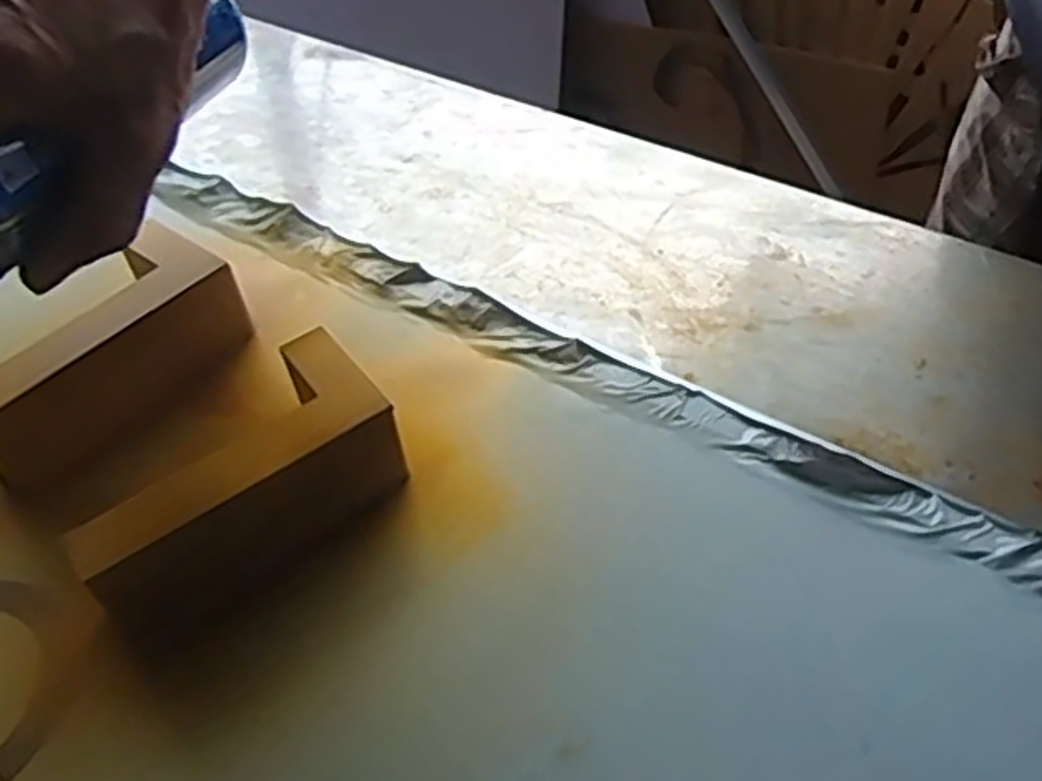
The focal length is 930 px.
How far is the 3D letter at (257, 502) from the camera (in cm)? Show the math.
Edge pixels: (108, 621), (378, 386)
Real span ≈ 13.1 cm
Span in pixels = √((378 − 108)² + (621 − 386)²) = 358 px
Depth = focal length × real span ÷ span in pixels = 930 × 13.1 ÷ 358 = 34.0 cm
